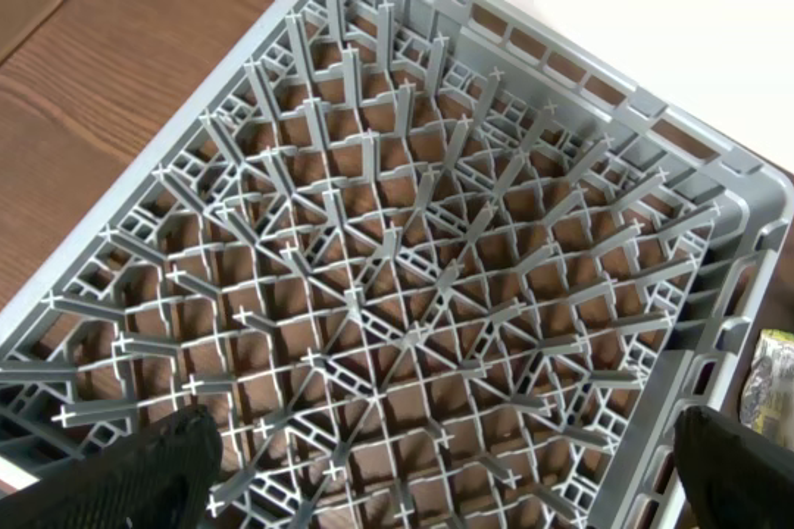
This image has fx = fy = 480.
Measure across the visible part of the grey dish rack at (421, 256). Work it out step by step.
True size ≈ 58.4 cm
Edge pixels: (46, 262), (774, 265)
Apparent size = √((774 - 46)² + (265 - 262)²) = 728 px
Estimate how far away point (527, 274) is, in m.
0.446
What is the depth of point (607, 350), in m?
0.439
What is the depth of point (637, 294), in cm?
45.7
